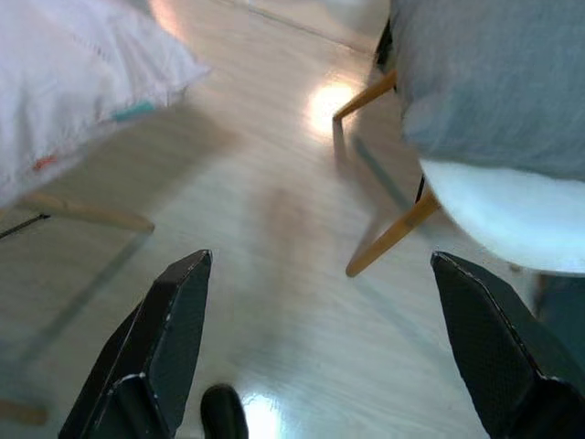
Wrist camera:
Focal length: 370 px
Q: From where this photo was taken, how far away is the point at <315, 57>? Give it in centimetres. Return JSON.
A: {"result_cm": 84}
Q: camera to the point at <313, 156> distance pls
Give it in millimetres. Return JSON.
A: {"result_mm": 750}
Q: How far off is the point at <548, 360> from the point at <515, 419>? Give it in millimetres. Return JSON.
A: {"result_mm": 15}
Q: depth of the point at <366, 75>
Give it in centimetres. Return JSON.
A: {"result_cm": 82}
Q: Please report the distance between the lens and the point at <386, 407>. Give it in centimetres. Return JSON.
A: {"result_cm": 65}
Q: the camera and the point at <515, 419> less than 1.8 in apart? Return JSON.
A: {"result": false}
